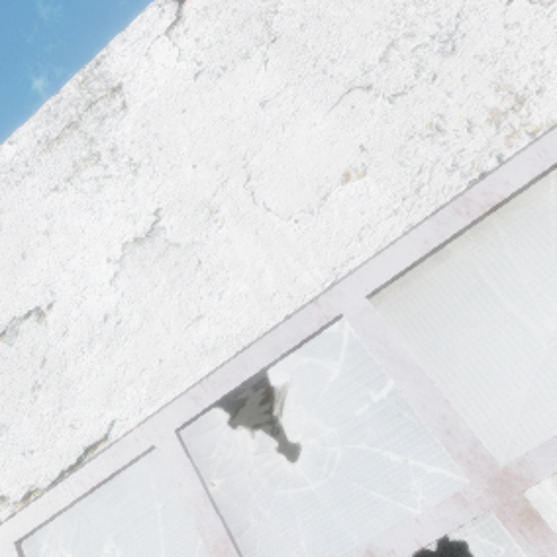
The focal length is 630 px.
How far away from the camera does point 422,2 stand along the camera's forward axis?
4.07 metres

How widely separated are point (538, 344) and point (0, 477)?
12.7m

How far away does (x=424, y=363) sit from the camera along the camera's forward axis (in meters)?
11.6

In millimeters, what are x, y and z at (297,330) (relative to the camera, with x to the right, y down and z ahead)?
(78, 296, 3546)

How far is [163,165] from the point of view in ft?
14.0

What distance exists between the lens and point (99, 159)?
4.50 metres

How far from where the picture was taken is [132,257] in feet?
13.3

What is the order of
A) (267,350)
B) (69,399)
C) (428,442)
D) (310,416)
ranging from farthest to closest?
(428,442) > (310,416) > (69,399) > (267,350)

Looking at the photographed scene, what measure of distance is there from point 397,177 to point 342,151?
0.37 m

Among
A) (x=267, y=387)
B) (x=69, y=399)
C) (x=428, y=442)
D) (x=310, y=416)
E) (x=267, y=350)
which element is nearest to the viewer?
(x=267, y=350)

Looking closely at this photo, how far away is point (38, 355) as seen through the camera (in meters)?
4.02

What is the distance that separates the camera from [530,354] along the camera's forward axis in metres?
14.7

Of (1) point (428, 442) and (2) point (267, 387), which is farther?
(1) point (428, 442)

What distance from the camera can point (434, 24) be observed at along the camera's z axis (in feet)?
13.1

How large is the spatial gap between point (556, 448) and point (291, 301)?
1.42 meters

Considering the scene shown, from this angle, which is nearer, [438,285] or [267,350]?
[267,350]

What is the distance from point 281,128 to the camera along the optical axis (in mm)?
4062

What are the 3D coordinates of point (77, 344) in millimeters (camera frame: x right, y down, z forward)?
(-1327, 428, 3945)

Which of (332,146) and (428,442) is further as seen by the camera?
(428,442)

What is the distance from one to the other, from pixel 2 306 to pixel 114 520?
6.84 metres

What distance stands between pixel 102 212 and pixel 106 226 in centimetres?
12

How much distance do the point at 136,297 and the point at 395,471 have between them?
1529 centimetres

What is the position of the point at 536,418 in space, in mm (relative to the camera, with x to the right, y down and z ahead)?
(7312, 4238, 20095)
